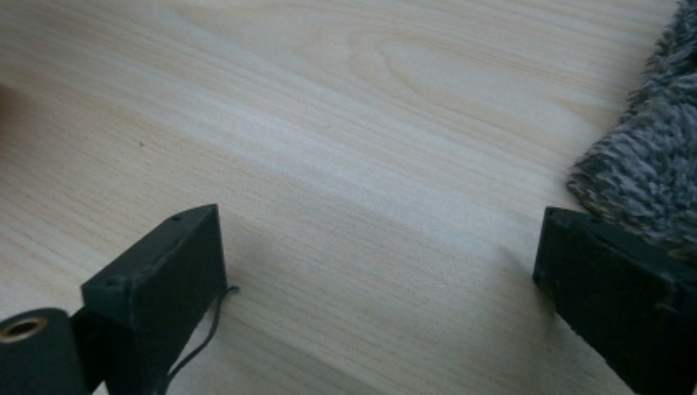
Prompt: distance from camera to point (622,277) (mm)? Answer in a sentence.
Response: The depth of point (622,277) is 63 mm.

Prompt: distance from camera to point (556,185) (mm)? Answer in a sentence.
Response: The depth of point (556,185) is 113 mm.

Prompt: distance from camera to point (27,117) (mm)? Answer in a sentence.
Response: The depth of point (27,117) is 126 mm.

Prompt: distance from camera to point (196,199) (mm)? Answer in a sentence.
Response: The depth of point (196,199) is 111 mm.

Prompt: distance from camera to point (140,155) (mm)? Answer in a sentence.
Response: The depth of point (140,155) is 119 mm.

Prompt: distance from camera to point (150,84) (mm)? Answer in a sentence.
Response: The depth of point (150,84) is 133 mm.

